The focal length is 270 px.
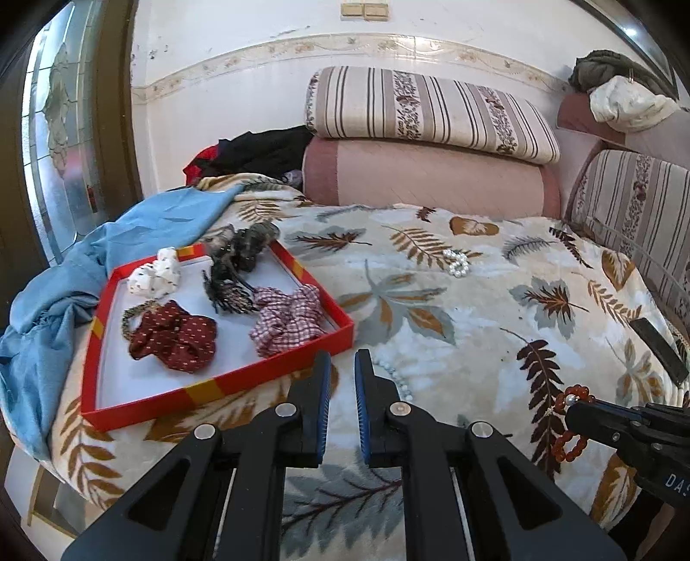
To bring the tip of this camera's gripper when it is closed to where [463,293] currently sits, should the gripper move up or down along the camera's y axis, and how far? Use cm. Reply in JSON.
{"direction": "up", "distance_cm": 2.9}

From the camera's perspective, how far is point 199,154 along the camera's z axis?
0.83 metres

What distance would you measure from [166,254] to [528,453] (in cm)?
45.2

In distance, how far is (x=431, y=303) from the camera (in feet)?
1.01

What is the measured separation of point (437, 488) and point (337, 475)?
12.4 cm

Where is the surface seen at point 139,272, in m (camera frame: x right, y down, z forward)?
(-0.256, -0.021, 0.261)

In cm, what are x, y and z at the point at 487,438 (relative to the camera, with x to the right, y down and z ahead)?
(4.2, 4.4, 6.0)

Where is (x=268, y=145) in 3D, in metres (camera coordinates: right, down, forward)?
(-0.245, -0.464, 0.745)

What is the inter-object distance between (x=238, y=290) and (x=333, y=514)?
0.22 metres

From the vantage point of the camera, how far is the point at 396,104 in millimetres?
554

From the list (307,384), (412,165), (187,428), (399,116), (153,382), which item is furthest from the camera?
(412,165)

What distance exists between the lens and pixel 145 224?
1.674 feet

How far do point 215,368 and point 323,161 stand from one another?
24.44 inches

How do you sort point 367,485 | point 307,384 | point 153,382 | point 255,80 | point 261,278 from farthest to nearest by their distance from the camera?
point 255,80, point 261,278, point 153,382, point 367,485, point 307,384

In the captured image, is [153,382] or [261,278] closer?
[153,382]

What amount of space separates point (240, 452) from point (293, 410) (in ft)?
0.07

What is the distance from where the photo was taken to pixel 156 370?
0.20 metres

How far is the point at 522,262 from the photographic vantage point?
40.1 cm

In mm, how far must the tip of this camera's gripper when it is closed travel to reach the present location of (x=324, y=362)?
22

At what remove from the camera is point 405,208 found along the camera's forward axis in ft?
2.11

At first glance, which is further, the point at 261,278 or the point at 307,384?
the point at 261,278

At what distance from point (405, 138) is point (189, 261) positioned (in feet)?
1.90

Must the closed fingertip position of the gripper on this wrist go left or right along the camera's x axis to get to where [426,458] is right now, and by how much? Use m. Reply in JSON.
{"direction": "right", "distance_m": 0.022}

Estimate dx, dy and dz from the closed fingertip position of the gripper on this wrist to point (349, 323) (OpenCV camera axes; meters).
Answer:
(0.005, -0.004, 0.108)

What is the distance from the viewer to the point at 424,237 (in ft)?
1.53

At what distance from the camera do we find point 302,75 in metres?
0.72

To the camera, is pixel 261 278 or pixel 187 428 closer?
pixel 187 428
